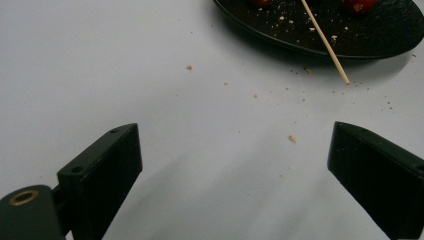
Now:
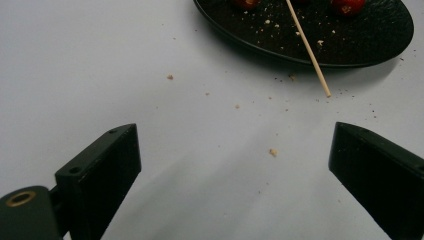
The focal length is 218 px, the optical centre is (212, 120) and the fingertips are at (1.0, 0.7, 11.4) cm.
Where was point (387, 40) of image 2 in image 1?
[400, 35]
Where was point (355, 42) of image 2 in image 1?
[368, 37]
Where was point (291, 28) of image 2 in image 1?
[305, 24]
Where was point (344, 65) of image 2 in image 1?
[360, 56]
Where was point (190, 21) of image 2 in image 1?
[206, 17]
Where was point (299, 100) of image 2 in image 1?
[315, 91]
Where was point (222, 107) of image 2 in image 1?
[240, 96]
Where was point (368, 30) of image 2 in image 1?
[380, 27]
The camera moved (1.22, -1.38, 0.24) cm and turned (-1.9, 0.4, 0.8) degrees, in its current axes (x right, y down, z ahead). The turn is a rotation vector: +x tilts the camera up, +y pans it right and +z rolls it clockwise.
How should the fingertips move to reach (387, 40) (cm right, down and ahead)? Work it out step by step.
Same point in image 1: (400, 35)
Lens distortion: small
Without the rotation = (400, 35) rotated by (1.9, -0.4, -0.8) degrees = (399, 24)
Shift in y = 24 - 40 = -16 px
Pixels from centre = 24 - 120 = -96 px
Depth = (focal length · move down - pixels from centre · move ahead) / shift = (218 · (-1.38) - (-96) · 0.24) / (-16) = (-300.84 - (-23.04)) / (-16) = -277.8 / (-16) = 17.4 cm
Right of the camera ≈ 14.2 cm
Down from the camera ≈ -6.4 cm
Offset = (right, down, depth) - fingertips = (14.2, -6.4, 17.4) - (1.0, 0.7, 11.4) = (13.2, -7.1, 6.0) cm
Between the fingers? no
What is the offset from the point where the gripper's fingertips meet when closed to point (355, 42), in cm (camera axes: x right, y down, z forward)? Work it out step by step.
Same point in image 1: (368, 37)
Lens distortion: small
Without the rotation = (368, 37) rotated by (1.9, -0.4, -0.8) degrees = (367, 27)
Shift in y = 27 - 42 = -15 px
Pixels from centre = 27 - 120 = -93 px
Depth = (focal length · move down - pixels from centre · move ahead) / shift = (218 · (-1.38) - (-93) · 0.24) / (-15) = (-300.84 - (-22.32)) / (-15) = -278.52 / (-15) = 18.6 cm
Right of the camera ≈ 12.4 cm
Down from the camera ≈ -6.7 cm
Offset = (right, down, depth) - fingertips = (12.4, -6.7, 18.6) - (1.0, 0.7, 11.4) = (11.4, -7.4, 7.2) cm
Between the fingers? no
